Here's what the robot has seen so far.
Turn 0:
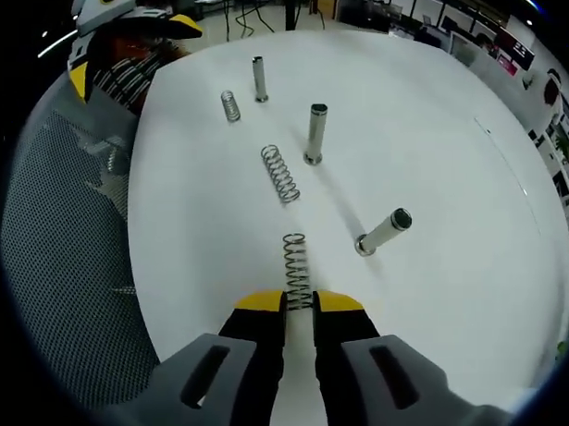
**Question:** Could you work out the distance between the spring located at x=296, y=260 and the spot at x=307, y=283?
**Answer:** 0.018 m.

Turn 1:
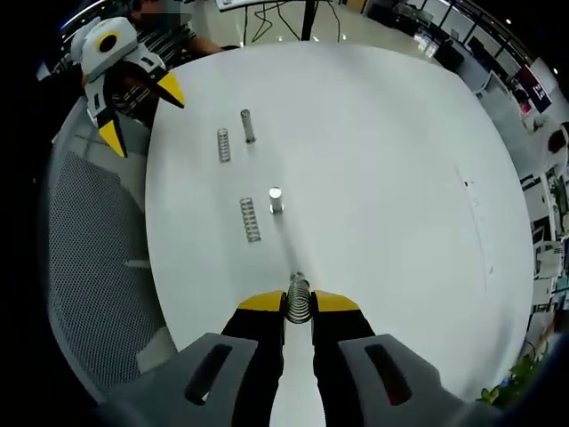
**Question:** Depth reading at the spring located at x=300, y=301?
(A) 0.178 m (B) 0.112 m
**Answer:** B

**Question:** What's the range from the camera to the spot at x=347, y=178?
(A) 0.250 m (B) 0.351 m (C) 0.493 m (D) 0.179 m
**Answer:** A

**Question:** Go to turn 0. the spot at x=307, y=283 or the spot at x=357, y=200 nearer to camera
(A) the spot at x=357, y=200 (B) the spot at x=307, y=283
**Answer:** B

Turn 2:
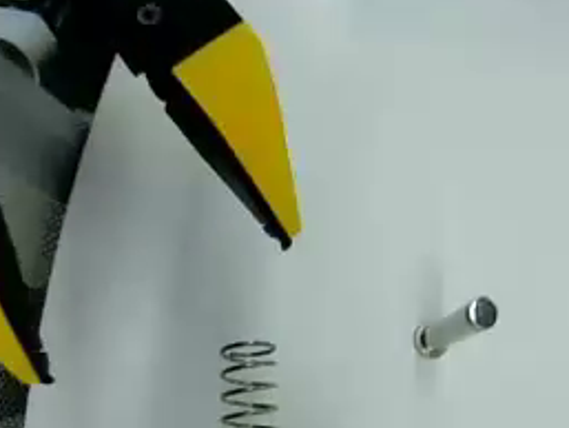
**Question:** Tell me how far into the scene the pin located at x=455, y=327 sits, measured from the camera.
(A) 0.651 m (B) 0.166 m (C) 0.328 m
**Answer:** B

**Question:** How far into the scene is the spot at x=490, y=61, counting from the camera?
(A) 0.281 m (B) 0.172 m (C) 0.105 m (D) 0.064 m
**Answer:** A

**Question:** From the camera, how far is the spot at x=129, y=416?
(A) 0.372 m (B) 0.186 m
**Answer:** B

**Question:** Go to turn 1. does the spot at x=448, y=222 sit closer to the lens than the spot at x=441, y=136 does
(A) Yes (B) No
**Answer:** A

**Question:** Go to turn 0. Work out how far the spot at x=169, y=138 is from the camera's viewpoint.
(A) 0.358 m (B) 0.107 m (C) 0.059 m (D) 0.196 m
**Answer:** D

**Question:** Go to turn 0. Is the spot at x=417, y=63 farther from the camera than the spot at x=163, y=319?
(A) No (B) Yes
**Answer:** B

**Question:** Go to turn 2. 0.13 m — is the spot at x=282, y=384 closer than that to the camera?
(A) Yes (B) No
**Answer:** B

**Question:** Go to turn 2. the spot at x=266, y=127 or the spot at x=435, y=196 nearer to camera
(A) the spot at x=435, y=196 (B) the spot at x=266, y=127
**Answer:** B

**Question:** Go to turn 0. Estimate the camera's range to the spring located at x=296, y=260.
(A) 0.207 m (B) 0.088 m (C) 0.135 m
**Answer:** C

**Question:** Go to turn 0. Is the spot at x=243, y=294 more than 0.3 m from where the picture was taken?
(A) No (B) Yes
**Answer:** A

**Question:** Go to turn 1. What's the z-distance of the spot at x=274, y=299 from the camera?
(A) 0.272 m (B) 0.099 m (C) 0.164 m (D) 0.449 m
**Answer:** B

